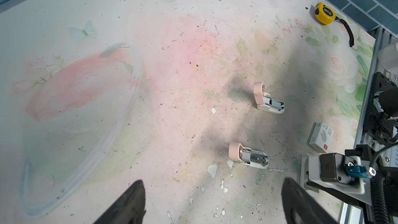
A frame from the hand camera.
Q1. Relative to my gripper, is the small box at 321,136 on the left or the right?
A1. right

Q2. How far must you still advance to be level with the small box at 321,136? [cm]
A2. 21.0 cm

